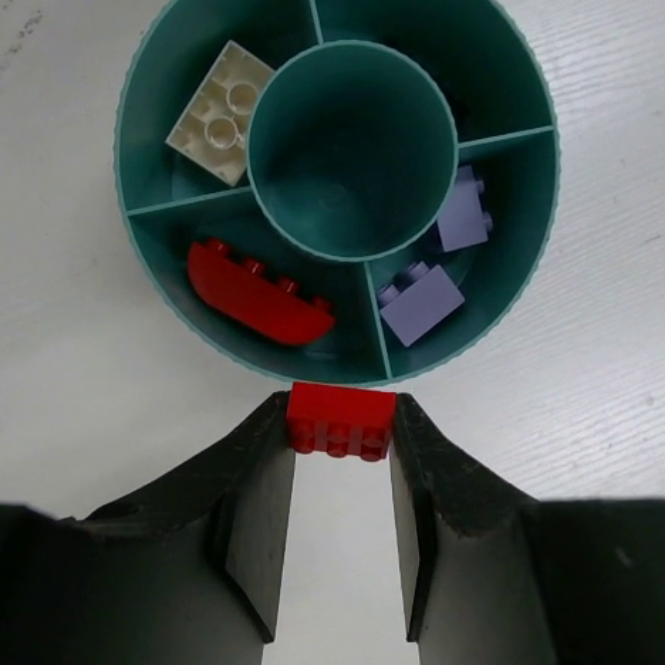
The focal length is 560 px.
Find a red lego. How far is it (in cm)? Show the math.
Location: (340, 421)
Opposite edges: (335, 457), (343, 389)
Apparent span = √((343 - 335)² + (457 - 389)²) = 68 px
Real span ≈ 1.6 cm
Depth = focal length · real span / apparent span = 560 · 1.6 / 68 = 13.2 cm
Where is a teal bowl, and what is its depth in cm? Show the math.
Location: (394, 90)
Opposite edges: (118, 189), (557, 189)
Apparent span = 557 - 118 = 439 px
Real span ≈ 14.8 cm
Depth = focal length · real span / apparent span = 560 · 14.8 / 439 = 18.9 cm
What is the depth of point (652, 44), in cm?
28.4
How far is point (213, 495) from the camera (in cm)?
8.0
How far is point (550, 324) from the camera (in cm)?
29.6
